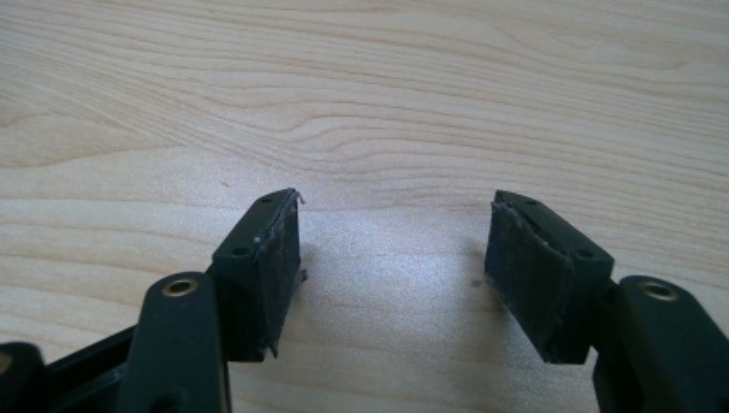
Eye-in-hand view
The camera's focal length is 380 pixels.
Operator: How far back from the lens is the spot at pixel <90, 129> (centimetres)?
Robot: Close to 13.1 cm.
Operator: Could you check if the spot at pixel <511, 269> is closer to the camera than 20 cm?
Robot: yes
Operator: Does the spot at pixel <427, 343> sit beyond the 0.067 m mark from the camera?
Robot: yes
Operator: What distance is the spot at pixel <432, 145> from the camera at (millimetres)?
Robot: Roughly 129 mm from the viewpoint.
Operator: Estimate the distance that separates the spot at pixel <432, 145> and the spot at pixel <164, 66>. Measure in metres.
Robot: About 0.110 m, straight-line.
